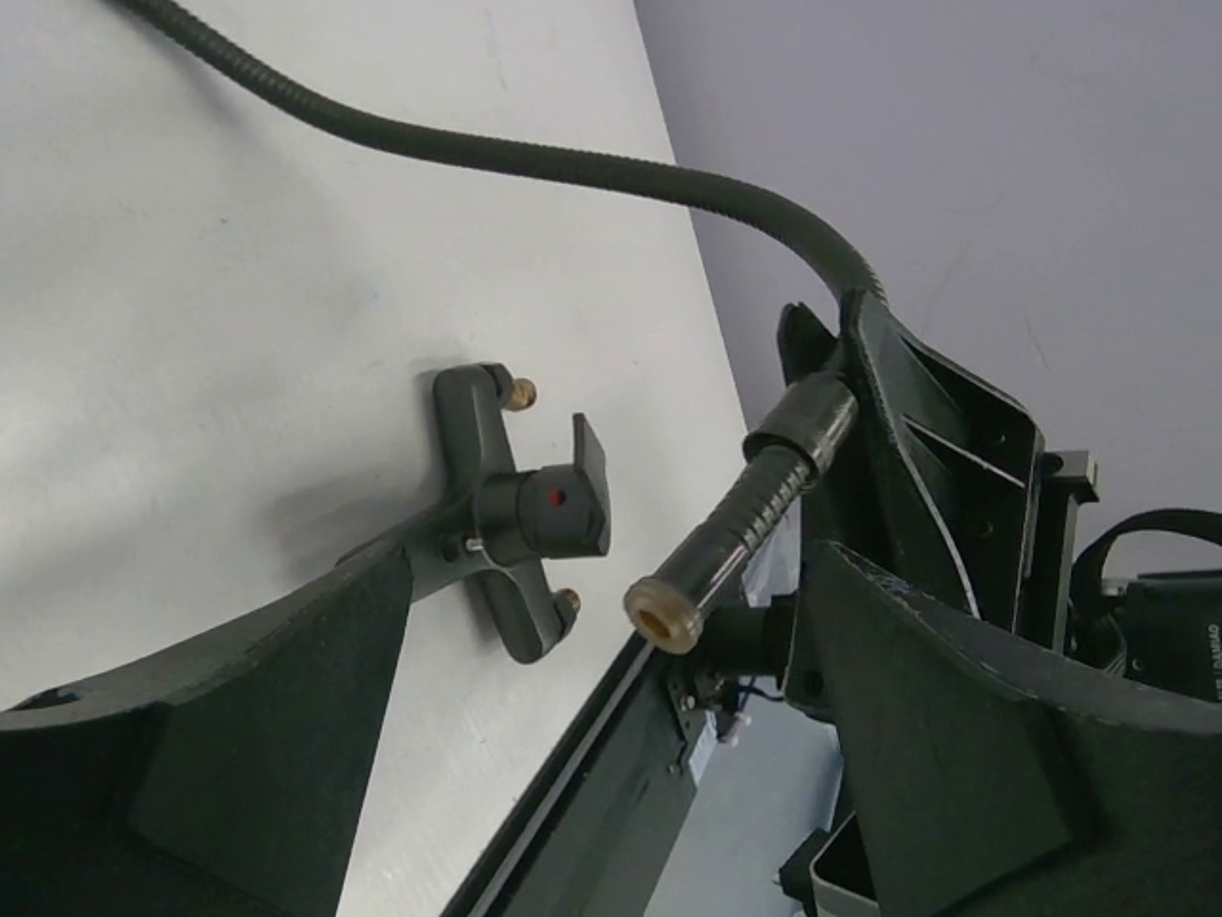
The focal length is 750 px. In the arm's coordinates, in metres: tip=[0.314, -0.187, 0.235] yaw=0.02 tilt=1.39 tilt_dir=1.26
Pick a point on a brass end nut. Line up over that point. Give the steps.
Brass end nut: at (661, 612)
Going straight down, the gripper lands at: (47, 617)
Offset right in the picture ≈ 0.010 m
Offset up in the picture ≈ -0.010 m
Picture right, in the arm's axes = (cos(yaw), sin(yaw)) = (cos(0.02), sin(0.02)) = (1.000, 0.020)
Picture up, in the arm's axes = (-sin(yaw), cos(yaw)) = (-0.020, 1.000)
Move = offset right × picture right + offset up × picture up = 0.010 × (1.000, 0.020) + (-0.010) × (-0.020, 1.000) = (0.010, -0.010) m
New position = tip + move = (0.314, -0.187) + (0.010, -0.010) = (0.324, -0.197) m
Distance to move = √(0.010² + (-0.010)²) = 0.014 m
Lined up already (within 0.02 m)? 0.014 < 0.02, so yes
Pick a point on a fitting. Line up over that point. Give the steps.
Fitting: at (516, 507)
Going straight down, the gripper lands at: (47, 617)
Offset right in the picture ≈ 0.172 m
Offset up in the picture ≈ 0.071 m
Picture right, in the arm's axes = (cos(yaw), sin(yaw)) = (cos(0.02), sin(0.02)) = (1.000, 0.020)
Picture up, in the arm's axes = (-sin(yaw), cos(yaw)) = (-0.020, 1.000)
Move = offset right × picture right + offset up × picture up = 0.172 × (1.000, 0.020) + 0.071 × (-0.020, 1.000) = (0.171, 0.074) m
New position = tip + move = (0.314, -0.187) + (0.171, 0.074) = (0.485, -0.113) m
Distance to move = √(0.171² + 0.074²) = 0.186 m
Lined up already (within 0.02 m)? 0.186 ≥ 0.02, so no
